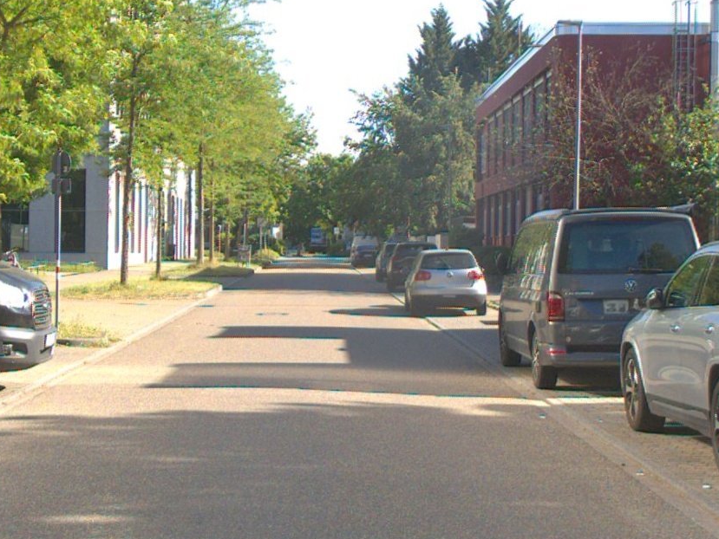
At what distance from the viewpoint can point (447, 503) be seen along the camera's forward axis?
8.53 metres

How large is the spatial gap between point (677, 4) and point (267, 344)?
3224cm

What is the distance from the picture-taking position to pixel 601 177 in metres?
49.3

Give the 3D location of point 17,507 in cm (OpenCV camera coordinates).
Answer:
(-200, 133, 809)

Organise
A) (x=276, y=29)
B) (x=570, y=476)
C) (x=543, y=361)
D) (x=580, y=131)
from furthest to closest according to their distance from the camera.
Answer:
(x=276, y=29) → (x=580, y=131) → (x=543, y=361) → (x=570, y=476)

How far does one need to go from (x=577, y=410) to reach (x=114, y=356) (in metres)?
7.23

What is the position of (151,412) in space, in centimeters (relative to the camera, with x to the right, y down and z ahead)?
(-188, 123, 1255)

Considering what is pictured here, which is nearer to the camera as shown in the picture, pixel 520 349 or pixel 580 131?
pixel 520 349

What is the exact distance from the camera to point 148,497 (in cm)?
844

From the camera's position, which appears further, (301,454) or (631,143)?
(631,143)

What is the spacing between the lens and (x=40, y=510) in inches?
313

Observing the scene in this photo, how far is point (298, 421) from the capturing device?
39.7ft

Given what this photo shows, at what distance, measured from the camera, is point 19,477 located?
29.6 feet

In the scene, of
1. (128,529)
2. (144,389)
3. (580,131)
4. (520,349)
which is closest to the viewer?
(128,529)

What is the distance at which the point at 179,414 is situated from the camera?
12.4 m

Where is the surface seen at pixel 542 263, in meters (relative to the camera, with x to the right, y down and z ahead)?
(2.11, -0.06, 16.50)

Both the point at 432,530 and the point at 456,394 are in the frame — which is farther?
the point at 456,394

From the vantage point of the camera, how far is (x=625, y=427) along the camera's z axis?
12.4 meters

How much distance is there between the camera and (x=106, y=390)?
1441 centimetres

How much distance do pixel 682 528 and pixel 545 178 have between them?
45462mm

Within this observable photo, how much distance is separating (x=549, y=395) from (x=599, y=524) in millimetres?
7023

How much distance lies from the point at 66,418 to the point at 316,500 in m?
4.30

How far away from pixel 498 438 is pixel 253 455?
233 cm
